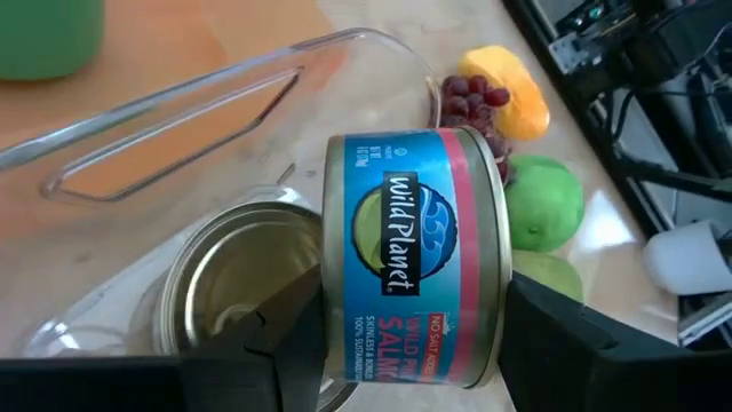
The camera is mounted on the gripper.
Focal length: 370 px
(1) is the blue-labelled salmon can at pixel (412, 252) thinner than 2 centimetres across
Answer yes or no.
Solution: No.
